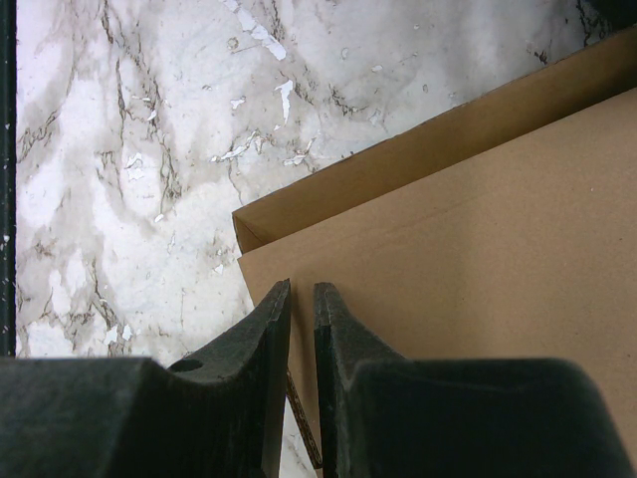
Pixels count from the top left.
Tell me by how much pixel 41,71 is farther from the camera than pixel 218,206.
about 30 millimeters
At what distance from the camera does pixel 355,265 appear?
about 148 millimeters
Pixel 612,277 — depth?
about 124 millimeters
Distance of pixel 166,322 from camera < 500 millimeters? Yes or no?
yes
